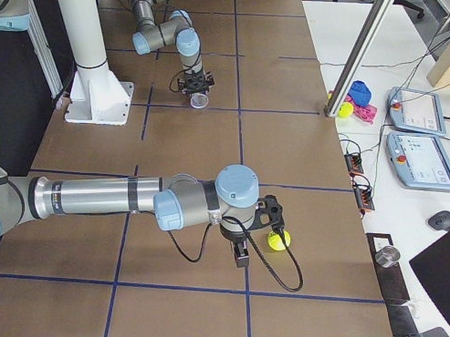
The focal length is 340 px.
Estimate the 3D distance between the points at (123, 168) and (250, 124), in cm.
56.0
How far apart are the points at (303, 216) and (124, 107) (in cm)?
84.9
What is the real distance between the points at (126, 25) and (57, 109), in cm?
72.3
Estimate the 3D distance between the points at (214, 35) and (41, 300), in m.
1.521
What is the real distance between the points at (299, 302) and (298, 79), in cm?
105.8
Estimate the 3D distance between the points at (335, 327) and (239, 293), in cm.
27.7
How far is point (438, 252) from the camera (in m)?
0.903
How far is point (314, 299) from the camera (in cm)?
99.5
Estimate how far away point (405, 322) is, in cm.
102.7
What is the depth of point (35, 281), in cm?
102.5
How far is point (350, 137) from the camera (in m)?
1.503
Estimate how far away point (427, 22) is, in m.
3.461
